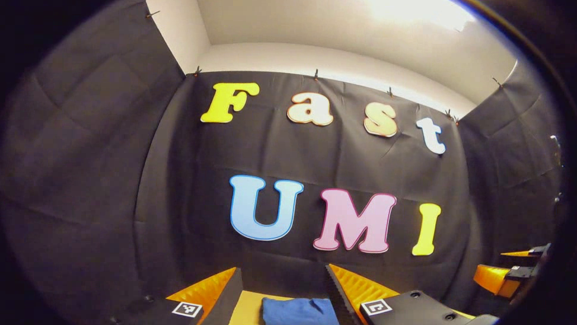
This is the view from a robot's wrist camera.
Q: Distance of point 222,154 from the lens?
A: Roughly 874 mm.
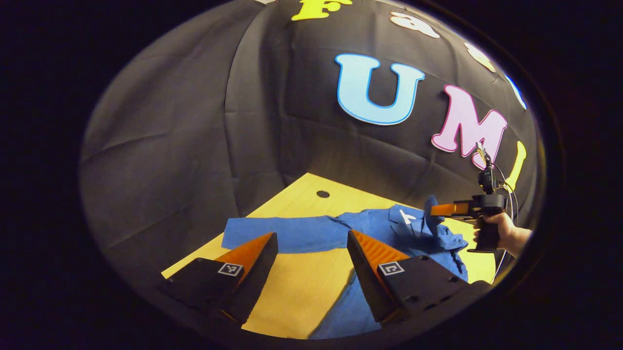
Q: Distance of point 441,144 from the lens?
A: Roughly 402 mm.
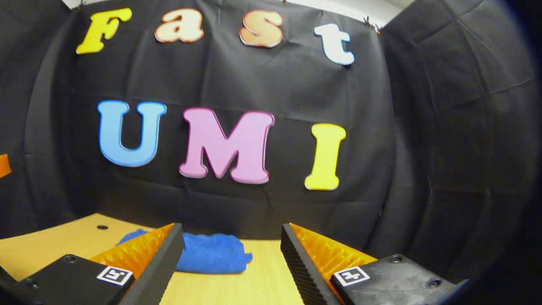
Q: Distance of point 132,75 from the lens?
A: Roughly 705 mm.
